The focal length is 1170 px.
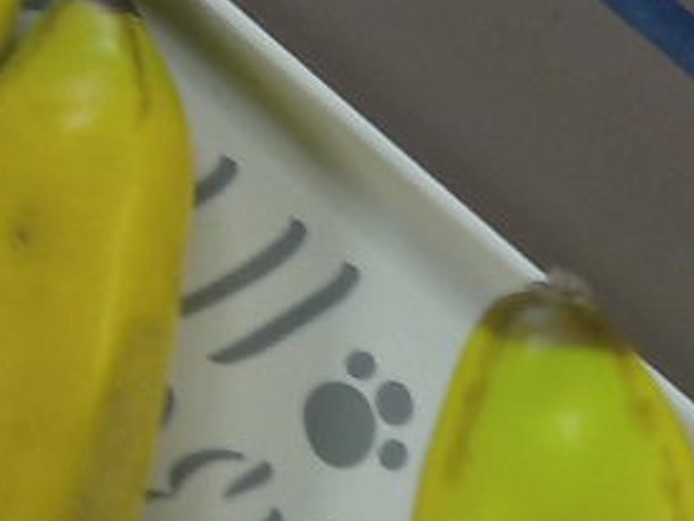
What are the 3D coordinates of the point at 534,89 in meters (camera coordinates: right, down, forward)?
(0.035, -0.032, 0.214)

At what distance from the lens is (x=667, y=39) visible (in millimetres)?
214

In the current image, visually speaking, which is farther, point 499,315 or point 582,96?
point 582,96

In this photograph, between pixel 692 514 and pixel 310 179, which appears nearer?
pixel 692 514

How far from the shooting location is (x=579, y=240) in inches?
8.29

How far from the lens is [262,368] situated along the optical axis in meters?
0.209

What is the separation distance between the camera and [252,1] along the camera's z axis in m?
0.219

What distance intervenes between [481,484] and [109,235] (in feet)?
0.198

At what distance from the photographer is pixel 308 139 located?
0.211 metres

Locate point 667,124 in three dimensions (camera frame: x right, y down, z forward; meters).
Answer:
(0.060, -0.025, 0.213)

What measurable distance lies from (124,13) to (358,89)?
2.05 inches

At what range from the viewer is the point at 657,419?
5.92 inches

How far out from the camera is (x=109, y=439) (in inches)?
6.51

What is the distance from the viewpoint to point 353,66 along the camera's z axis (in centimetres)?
21.6

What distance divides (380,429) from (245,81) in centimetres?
6.6

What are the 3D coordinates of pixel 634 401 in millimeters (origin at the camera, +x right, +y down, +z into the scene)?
(37, 18, 149)

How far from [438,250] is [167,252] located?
55 millimetres

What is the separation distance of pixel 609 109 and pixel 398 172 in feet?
0.139

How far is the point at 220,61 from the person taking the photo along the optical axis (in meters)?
0.212
